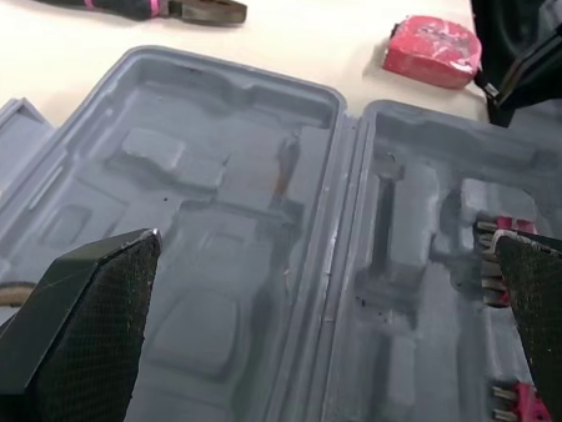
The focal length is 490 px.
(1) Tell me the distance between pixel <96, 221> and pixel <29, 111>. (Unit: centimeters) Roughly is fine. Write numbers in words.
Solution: Five centimetres
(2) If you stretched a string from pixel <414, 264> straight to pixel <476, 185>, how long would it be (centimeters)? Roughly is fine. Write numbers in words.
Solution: Six centimetres
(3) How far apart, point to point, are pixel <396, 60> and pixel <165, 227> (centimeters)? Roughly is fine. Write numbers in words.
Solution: Nineteen centimetres
